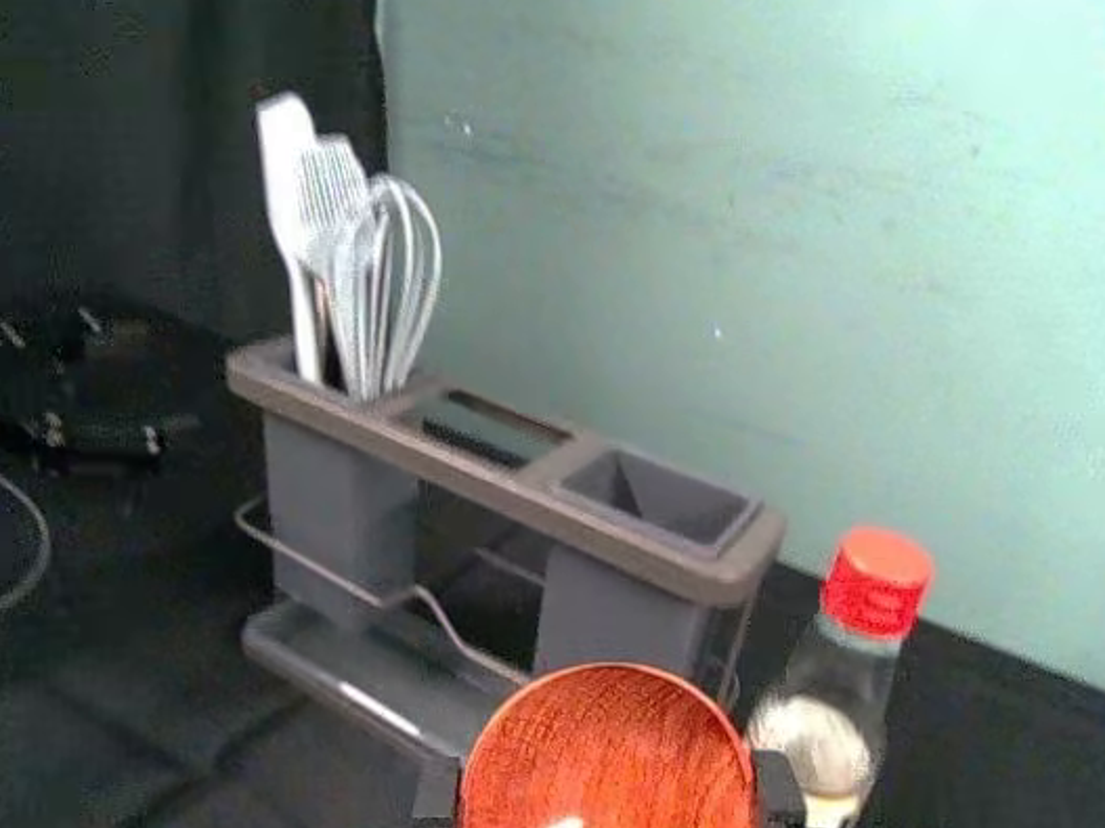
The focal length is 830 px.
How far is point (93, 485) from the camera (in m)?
0.54
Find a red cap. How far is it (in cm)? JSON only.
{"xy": [877, 579], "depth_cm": 25.1}
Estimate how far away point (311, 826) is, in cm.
34.9
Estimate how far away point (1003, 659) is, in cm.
49.7
